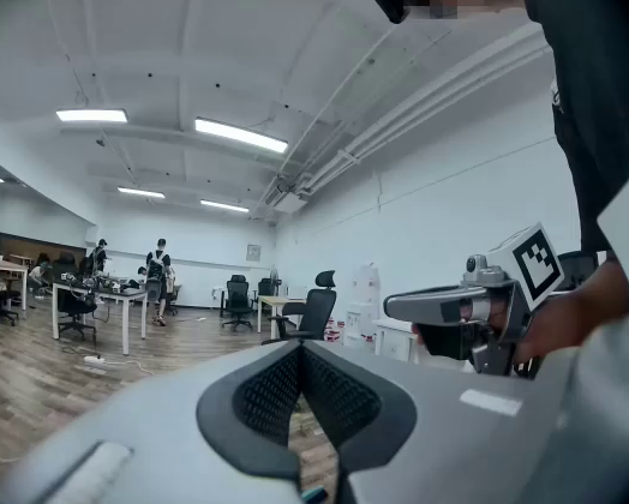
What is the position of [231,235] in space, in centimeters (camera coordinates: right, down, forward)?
(-271.4, -54.6, 552.5)

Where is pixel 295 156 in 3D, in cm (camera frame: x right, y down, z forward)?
(-35.3, -194.2, 342.5)

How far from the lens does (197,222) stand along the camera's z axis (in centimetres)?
497.8

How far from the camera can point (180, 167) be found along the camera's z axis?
3.373 metres

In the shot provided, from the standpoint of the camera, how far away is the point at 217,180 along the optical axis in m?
4.055

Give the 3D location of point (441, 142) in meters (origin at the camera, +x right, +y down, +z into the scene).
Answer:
(1.464, -1.254, 1.692)

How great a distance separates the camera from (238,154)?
9.916 feet

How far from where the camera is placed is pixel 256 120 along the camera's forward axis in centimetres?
256.0

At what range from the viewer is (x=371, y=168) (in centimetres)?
264.5

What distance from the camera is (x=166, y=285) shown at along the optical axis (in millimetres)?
3201

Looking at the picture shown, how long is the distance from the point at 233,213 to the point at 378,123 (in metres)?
4.904

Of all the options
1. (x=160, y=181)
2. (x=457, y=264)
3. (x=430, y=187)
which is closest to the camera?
(x=457, y=264)

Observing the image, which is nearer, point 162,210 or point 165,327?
point 165,327

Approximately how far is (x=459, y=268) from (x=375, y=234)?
117.4 cm

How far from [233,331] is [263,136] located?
3.419m

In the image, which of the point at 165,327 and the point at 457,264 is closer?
the point at 457,264

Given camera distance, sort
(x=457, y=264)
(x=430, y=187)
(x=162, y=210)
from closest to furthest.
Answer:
(x=457, y=264), (x=430, y=187), (x=162, y=210)

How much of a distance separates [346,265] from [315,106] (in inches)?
98.63

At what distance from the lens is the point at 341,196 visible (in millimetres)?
3216

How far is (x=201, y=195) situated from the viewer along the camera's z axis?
4.559m

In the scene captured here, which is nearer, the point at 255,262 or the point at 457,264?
the point at 457,264

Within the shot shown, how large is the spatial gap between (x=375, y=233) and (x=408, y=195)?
2.201 ft

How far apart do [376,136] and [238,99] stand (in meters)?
2.089
